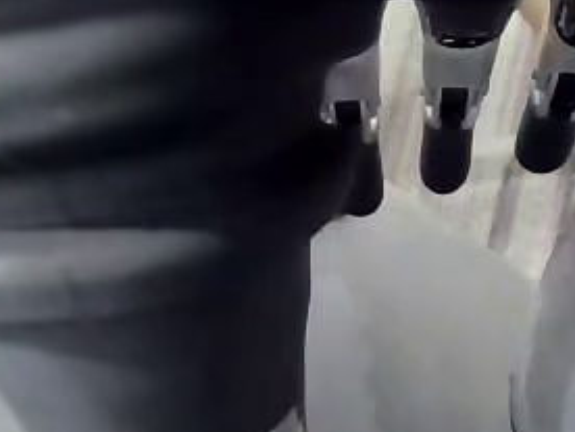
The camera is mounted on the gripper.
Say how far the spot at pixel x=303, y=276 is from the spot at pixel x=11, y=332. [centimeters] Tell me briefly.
I'd say 2.6 cm.
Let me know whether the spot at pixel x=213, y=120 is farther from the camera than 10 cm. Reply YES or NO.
NO
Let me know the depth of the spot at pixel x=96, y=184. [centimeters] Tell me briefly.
The spot at pixel x=96, y=184 sits about 5.2 cm away.
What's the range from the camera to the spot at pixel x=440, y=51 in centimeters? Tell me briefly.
Roughly 15.1 cm.
